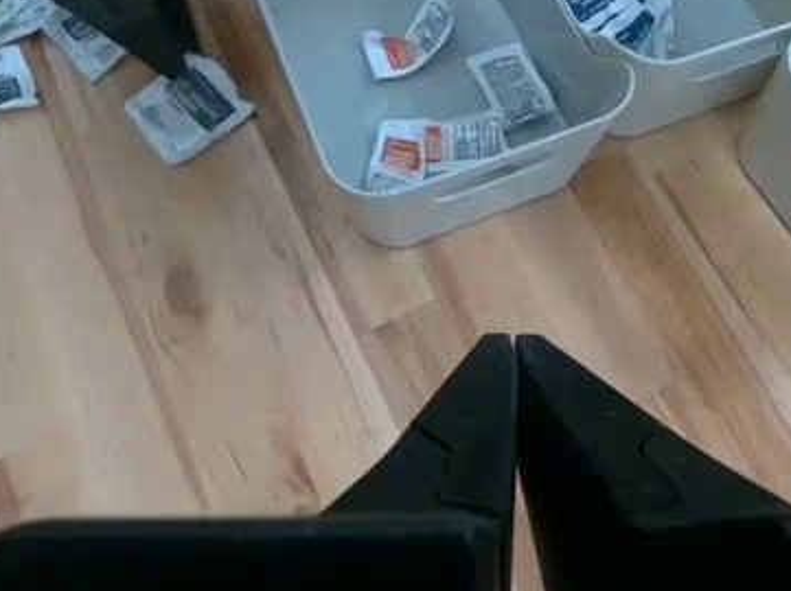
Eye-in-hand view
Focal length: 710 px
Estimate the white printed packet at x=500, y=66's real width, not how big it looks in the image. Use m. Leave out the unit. 0.031
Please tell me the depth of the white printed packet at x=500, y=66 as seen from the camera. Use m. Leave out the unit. 0.387
